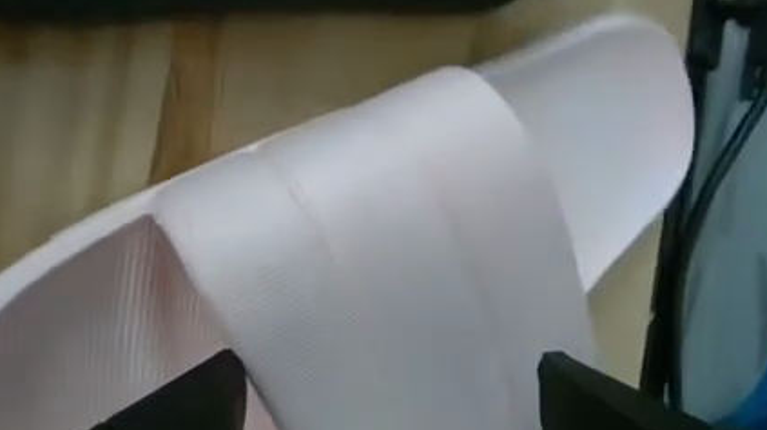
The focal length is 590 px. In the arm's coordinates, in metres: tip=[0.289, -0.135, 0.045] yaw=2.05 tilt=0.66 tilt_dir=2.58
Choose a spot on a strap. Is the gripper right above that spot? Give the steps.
Strap: at (381, 311)
Spot straight below the gripper: (381, 375)
Offset right in the image ≈ 0.000 m
Offset up in the image ≈ 0.013 m
Image right, in the arm's axes = (cos(yaw), sin(yaw)) = (cos(2.05), sin(2.05)) = (-0.461, 0.887)
Image up, in the arm's axes = (-sin(yaw), cos(yaw)) = (-0.887, -0.461)
Move = offset right × image right + offset up × image up = 0.000 × (-0.461, 0.887) + 0.013 × (-0.887, -0.461) = (-0.012, -0.006) m
Target = tip + move = (0.289, -0.135) + (-0.012, -0.006) = (0.277, -0.141) m
Distance to move = √((-0.012)² + (-0.006)²) = 0.013 m
Lined up (within 0.02 m)? 0.013 < 0.02, so yes
